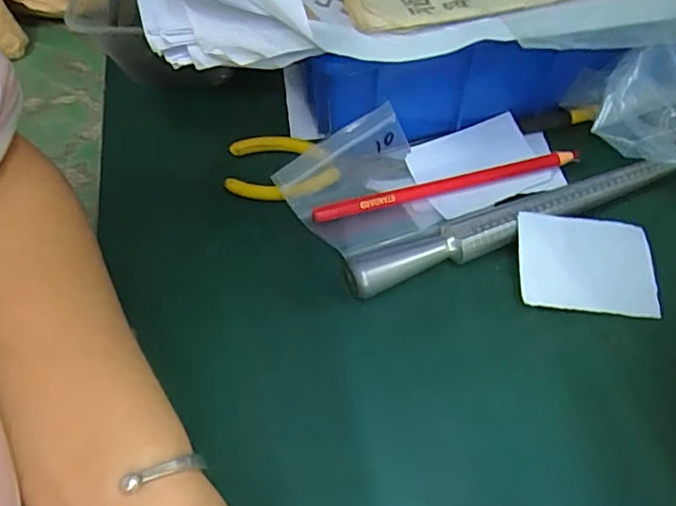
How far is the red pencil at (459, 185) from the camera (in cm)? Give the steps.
Opposite edges: (312, 216), (577, 153)
Real size parallel to the image plane ≈ 16.0 cm
Size in pixels = √((577 - 312)² + (216 - 153)²) = 272 px
Focal length ≈ 540 px
Distance from the camera = focal length · real size / size in pixels = 540 · 16.0 / 272 = 31.8 cm
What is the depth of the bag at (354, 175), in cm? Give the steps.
Opposite edges: (292, 211), (408, 142)
Real size parallel to the image plane ≈ 7.7 cm
Size in pixels = √((408 - 292)² + (211 - 142)²) = 135 px
Distance from the camera = focal length · real size / size in pixels = 540 · 7.7 / 135 = 30.8 cm
